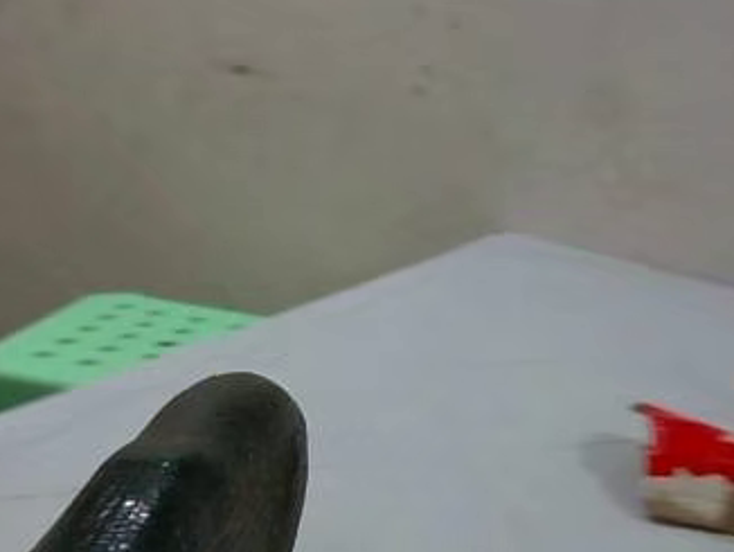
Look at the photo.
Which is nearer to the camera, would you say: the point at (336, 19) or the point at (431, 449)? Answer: point at (431, 449)
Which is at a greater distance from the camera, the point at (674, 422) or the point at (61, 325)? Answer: point at (61, 325)
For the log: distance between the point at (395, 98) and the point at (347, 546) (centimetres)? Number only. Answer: 74.4
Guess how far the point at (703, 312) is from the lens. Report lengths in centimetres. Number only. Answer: 76.1
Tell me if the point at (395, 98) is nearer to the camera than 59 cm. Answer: no
